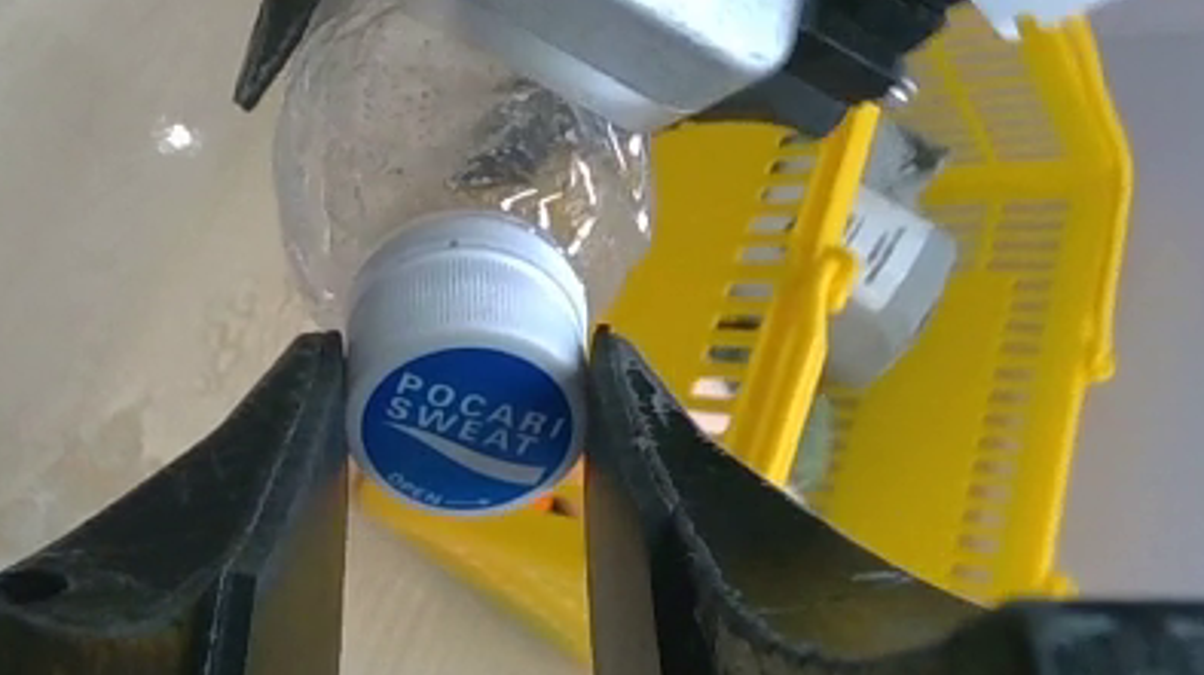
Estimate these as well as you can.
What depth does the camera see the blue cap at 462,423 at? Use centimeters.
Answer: 13.8 centimeters.
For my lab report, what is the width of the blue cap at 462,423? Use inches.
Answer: 1.1 inches.
